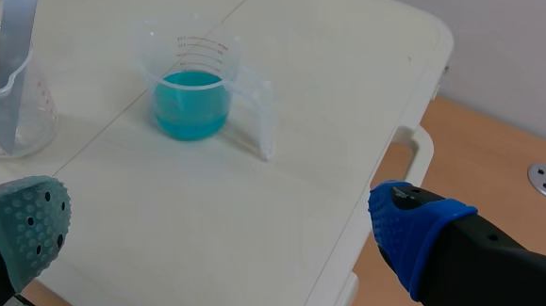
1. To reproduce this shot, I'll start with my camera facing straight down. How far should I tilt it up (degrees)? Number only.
36
